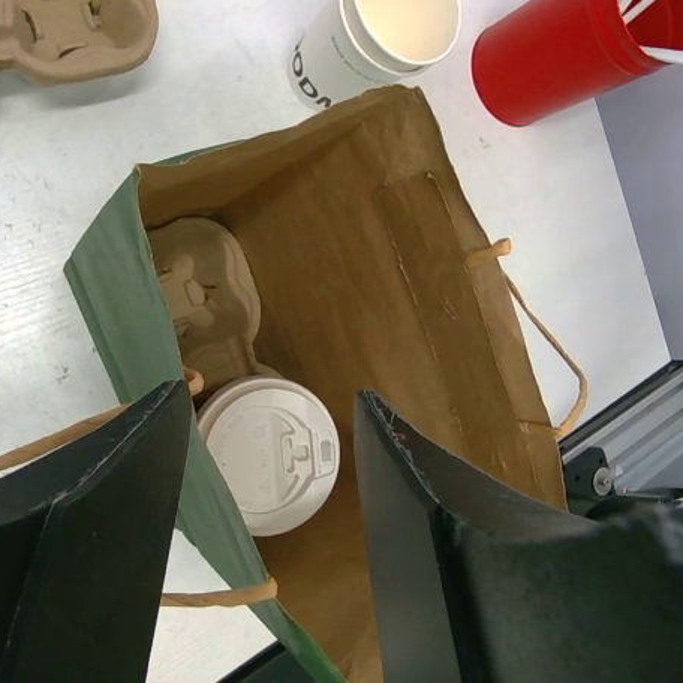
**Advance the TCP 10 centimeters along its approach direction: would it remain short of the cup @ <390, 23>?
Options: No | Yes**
Yes

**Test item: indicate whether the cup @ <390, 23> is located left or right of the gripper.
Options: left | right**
right

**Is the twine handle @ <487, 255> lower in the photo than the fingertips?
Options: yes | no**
no

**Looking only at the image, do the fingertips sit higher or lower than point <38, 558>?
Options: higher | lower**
higher

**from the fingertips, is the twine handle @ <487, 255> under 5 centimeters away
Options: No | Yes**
No

